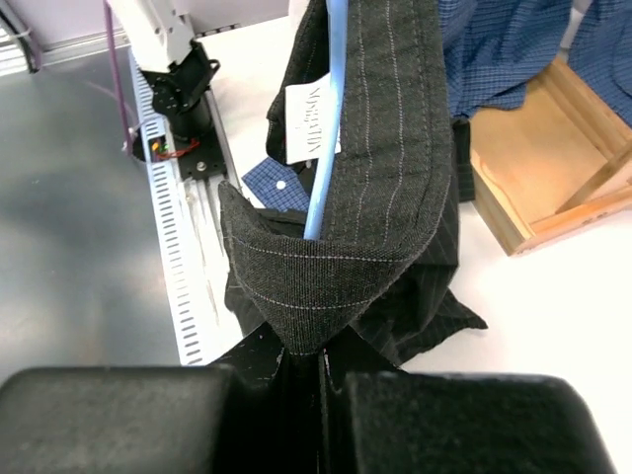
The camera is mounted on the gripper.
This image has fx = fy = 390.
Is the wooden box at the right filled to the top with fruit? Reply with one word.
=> No
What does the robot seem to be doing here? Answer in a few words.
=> Handling a piece of clothing
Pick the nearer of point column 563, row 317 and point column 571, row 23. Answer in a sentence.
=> Point column 563, row 317 is nearer.
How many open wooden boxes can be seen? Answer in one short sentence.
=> There is one open wooden box.
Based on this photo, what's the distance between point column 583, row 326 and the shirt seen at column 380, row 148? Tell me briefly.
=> Approximately 47.9 cm.
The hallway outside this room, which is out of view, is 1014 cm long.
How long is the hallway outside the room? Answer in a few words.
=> 1014 cm
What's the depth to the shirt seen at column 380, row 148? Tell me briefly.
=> Close to 12.9 cm.
